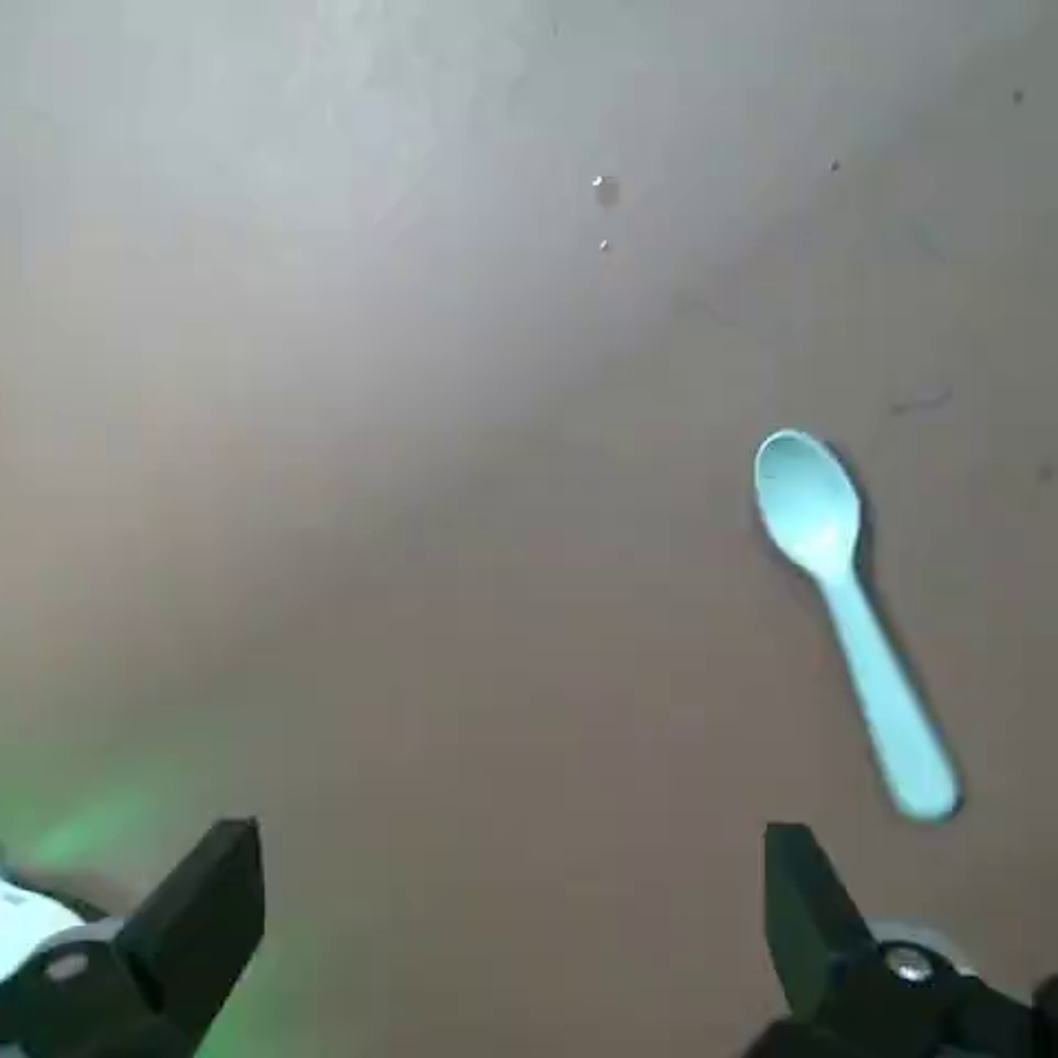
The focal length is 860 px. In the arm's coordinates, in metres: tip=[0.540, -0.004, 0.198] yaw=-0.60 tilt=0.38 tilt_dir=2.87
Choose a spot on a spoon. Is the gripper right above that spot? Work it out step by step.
Spoon: pixel (807, 497)
Where the gripper would land: (720, 563)
Error right in the picture ~ 0.032 m
Error up in the picture ~ 0.028 m
Picture right, in the arm's axes = (cos(yaw), sin(yaw)) = (cos(-0.60), sin(-0.60)) = (0.825, -0.565)
Picture up, in the arm's axes = (-sin(yaw), cos(yaw)) = (0.565, 0.825)
Move = error right * picture right + error up * picture up = 0.032 * (0.825, -0.565) + 0.028 * (0.565, 0.825) = (0.042, 0.005) m
Goal = tip + move = (0.540, -0.004) + (0.042, 0.005) = (0.582, 0.001) m
Length of the move = sqrt(0.042**2 + 0.005**2) = 0.042 m
Lined up (within 0.02 m)? 0.042 >= 0.02, so no
